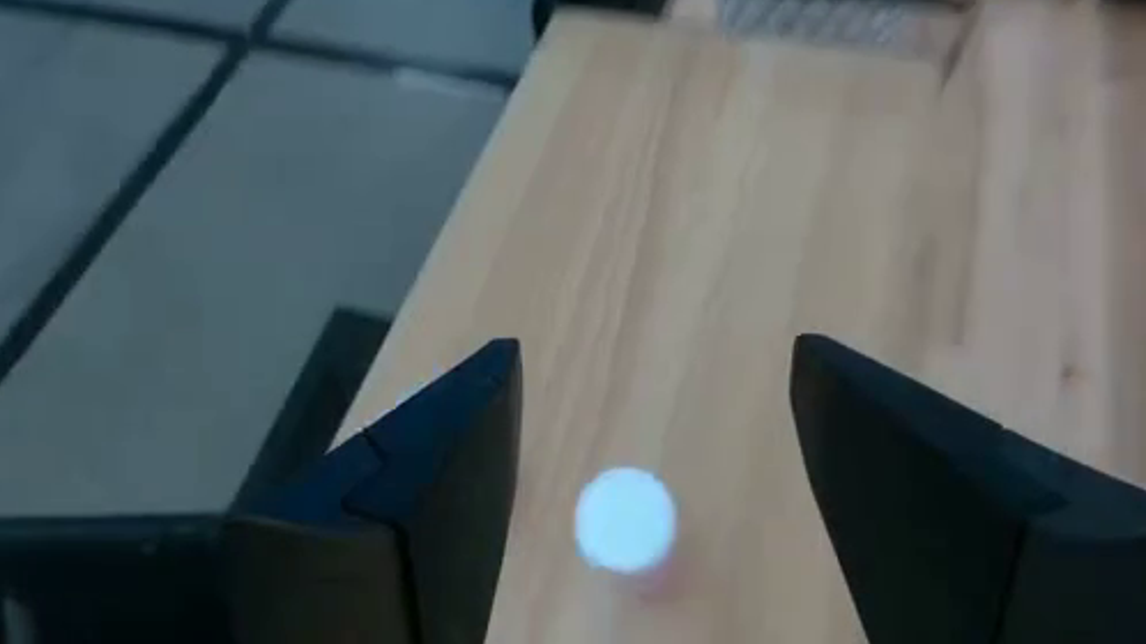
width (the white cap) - 1.0 inches.
